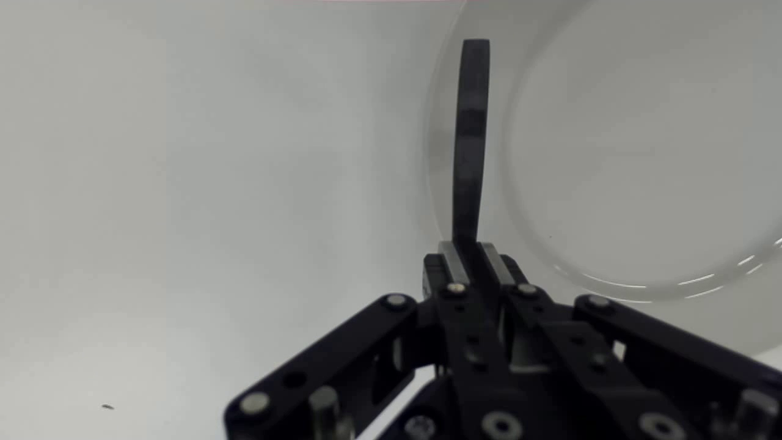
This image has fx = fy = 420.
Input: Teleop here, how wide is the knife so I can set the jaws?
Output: 1.2 centimetres
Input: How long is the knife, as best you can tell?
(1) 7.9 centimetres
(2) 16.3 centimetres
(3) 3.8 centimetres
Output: 1
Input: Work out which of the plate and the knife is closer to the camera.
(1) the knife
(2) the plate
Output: 1
